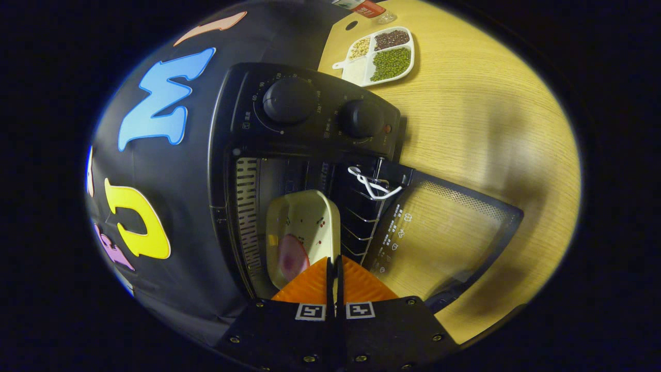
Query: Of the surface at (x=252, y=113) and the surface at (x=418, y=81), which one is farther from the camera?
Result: surface at (x=418, y=81)
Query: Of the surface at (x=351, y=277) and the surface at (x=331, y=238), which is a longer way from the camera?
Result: surface at (x=331, y=238)
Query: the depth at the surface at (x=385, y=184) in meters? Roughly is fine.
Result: 0.14
